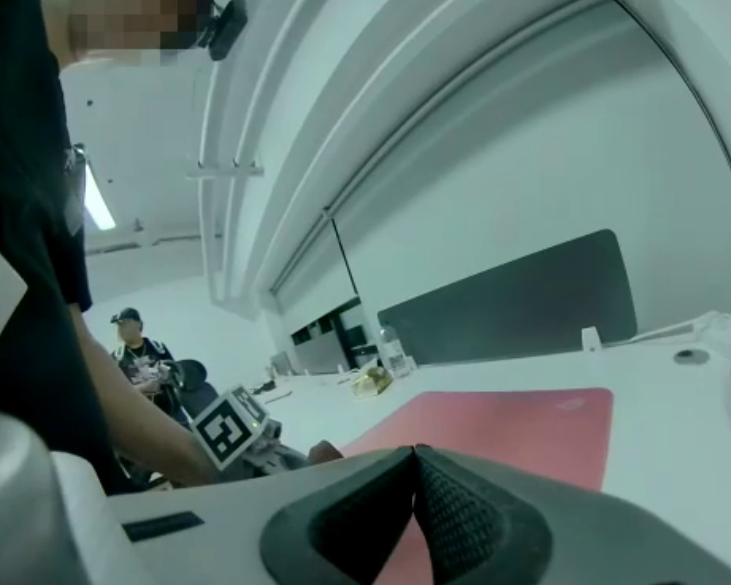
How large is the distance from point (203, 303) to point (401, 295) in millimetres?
3250

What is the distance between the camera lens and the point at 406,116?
97.0 centimetres

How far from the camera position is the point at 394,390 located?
2.293 ft

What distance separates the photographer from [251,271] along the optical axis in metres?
2.726

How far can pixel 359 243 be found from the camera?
57.00 inches

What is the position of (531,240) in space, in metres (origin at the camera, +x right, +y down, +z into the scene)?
(0.540, -0.191, 0.675)

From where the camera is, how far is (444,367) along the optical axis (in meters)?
0.725

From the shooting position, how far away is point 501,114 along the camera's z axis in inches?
26.15

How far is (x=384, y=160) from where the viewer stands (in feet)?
3.796

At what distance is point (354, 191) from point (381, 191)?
236 millimetres

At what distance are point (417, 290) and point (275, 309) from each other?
7.668 feet

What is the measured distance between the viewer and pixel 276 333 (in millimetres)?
2909

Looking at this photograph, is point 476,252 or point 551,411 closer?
point 551,411

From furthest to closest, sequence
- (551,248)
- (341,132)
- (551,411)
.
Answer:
(341,132) → (551,248) → (551,411)

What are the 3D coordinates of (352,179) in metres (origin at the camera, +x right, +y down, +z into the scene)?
(-0.087, -0.643, 1.352)

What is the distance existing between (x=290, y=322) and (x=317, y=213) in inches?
60.22

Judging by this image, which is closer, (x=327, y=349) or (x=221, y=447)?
(x=221, y=447)

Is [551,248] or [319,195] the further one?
[319,195]

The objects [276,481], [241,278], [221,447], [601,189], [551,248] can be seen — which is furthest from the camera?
[241,278]

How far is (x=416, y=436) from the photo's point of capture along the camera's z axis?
1.246 ft

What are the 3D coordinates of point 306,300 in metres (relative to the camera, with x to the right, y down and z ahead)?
(-0.548, 0.069, 2.271)

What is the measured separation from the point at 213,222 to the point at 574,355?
216.6 centimetres

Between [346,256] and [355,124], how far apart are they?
0.784 m
